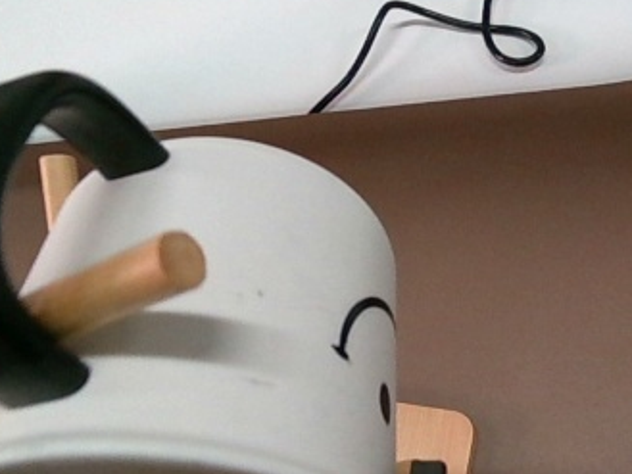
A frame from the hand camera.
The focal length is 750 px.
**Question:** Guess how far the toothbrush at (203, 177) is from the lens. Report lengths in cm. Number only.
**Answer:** not in view

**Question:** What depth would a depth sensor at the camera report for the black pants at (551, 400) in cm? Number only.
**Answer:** black pants not visible

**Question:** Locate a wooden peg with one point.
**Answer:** (114, 288)

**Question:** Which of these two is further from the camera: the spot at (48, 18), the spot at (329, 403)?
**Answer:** spot at (48, 18)

